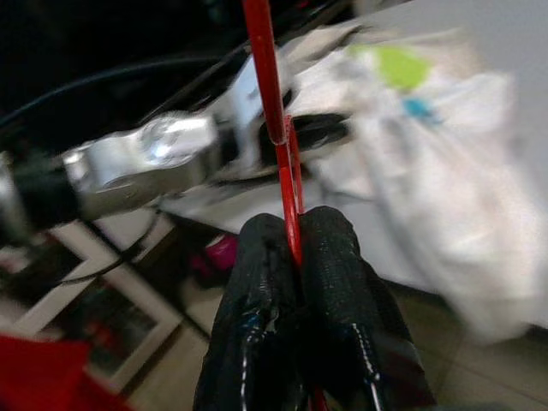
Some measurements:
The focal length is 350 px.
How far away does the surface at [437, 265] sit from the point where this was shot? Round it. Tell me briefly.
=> 23 cm or so.
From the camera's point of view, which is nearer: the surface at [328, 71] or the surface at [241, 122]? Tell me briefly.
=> Going with the surface at [241, 122].
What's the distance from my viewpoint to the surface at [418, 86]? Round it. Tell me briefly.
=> 37 cm, roughly.
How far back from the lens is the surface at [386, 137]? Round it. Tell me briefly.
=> 31 cm.
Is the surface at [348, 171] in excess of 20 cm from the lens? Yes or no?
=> yes
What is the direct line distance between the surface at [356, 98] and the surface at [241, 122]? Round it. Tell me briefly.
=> About 17 cm, straight-line.
